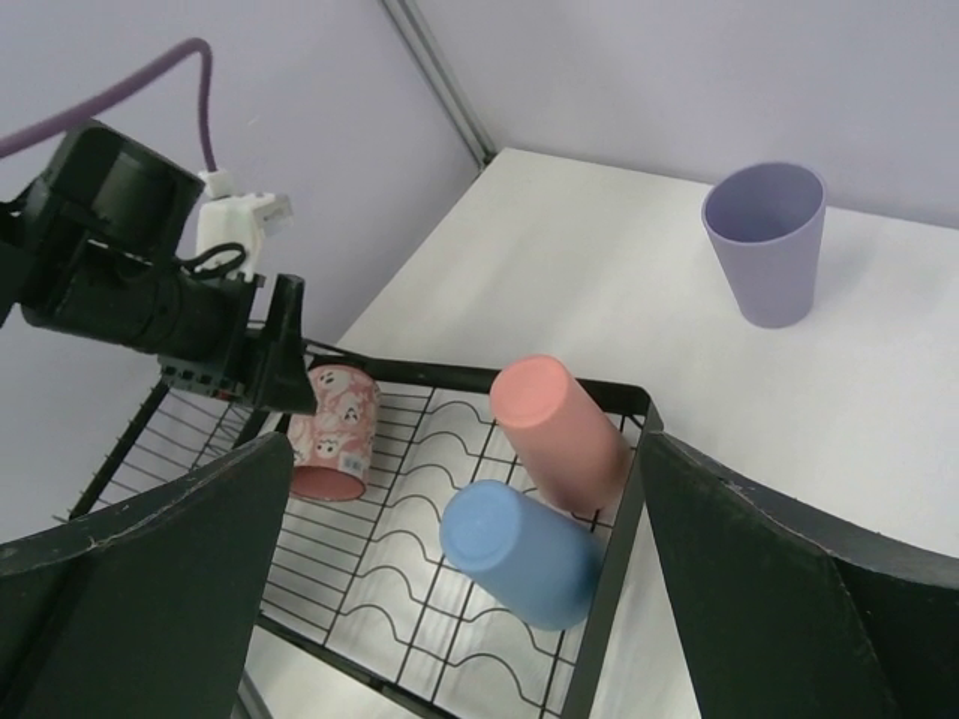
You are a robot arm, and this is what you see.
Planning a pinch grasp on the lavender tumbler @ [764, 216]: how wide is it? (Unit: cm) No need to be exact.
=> 8 centimetres
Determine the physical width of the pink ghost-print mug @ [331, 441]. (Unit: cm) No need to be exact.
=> 8 centimetres
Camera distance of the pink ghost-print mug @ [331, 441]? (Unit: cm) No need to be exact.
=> 55 centimetres
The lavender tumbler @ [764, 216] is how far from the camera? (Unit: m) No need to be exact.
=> 0.49 metres
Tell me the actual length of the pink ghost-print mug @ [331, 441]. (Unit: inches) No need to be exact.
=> 5 inches
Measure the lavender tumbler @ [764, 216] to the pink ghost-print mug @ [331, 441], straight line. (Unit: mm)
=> 432 millimetres
